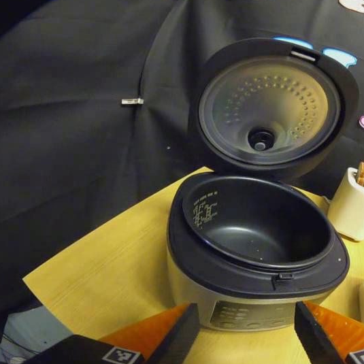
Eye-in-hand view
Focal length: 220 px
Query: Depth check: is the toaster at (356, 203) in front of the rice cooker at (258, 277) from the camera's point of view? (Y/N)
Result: N.
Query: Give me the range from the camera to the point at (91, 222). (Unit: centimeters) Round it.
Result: 87cm.
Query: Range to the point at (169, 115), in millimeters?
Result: 885mm.
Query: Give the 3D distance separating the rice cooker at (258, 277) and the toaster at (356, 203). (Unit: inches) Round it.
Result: 17in.
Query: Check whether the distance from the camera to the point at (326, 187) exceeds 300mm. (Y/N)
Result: Y.
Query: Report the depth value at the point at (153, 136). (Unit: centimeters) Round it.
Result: 92cm.
